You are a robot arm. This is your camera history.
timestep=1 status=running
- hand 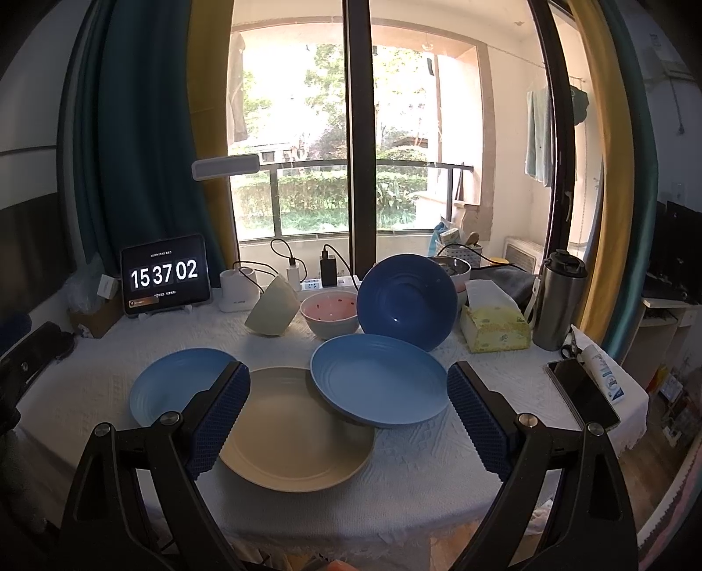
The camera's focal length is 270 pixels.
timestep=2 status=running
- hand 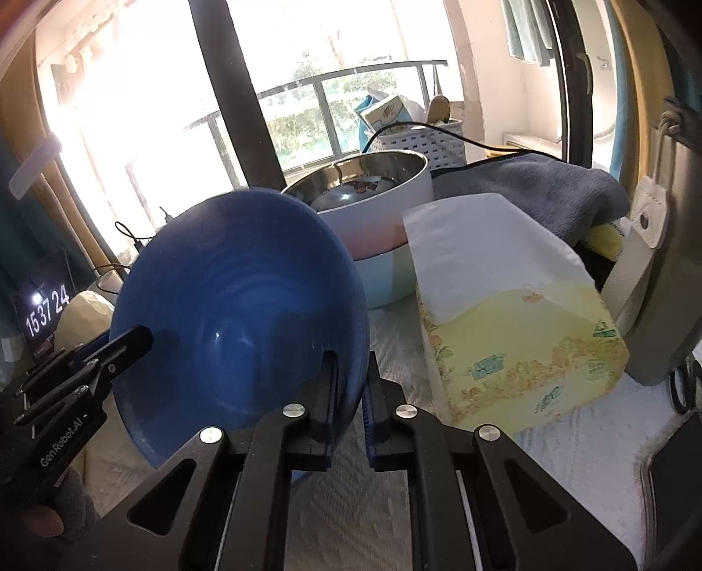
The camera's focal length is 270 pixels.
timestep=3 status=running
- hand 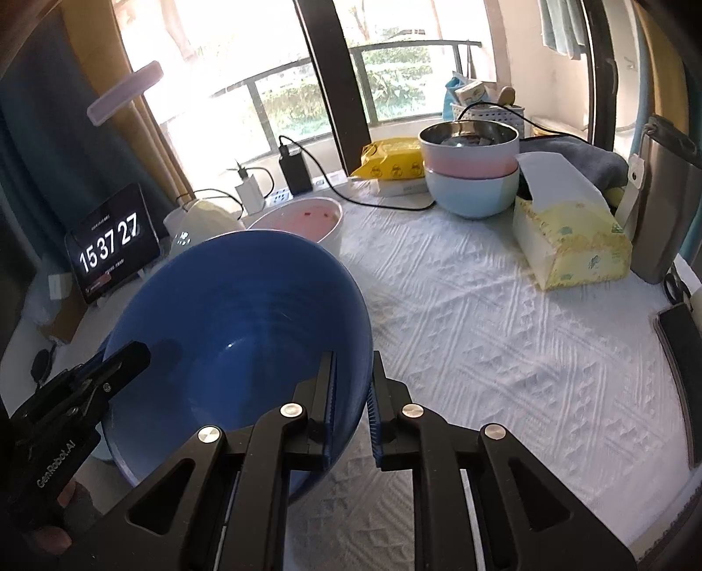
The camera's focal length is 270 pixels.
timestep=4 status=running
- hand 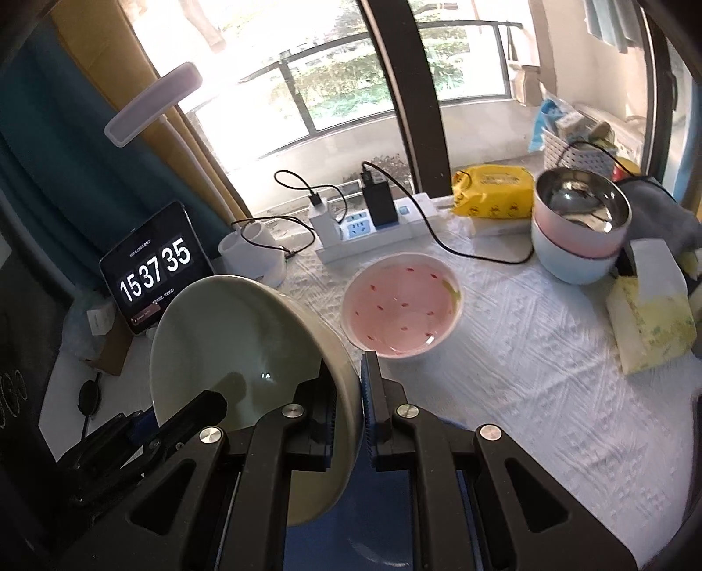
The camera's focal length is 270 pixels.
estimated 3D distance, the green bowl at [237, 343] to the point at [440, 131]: 461mm.
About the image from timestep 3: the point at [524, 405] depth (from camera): 144mm.
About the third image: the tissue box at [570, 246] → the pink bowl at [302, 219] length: 293mm.
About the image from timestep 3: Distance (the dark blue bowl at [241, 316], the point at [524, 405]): 212mm.
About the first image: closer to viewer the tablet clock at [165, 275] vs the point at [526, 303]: The point at [526, 303].
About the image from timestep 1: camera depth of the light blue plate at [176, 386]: 344mm.
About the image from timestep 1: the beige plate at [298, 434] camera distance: 291mm.
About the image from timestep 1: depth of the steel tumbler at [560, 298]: 348mm.
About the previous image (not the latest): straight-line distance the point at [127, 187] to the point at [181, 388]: 487mm.
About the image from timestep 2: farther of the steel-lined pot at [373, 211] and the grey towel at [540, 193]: The grey towel.
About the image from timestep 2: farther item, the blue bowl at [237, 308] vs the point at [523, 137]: The point at [523, 137].
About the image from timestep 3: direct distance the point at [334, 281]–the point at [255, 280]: 68mm.
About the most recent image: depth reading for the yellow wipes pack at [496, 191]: 292mm.
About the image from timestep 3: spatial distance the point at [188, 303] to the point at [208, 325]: 22mm.
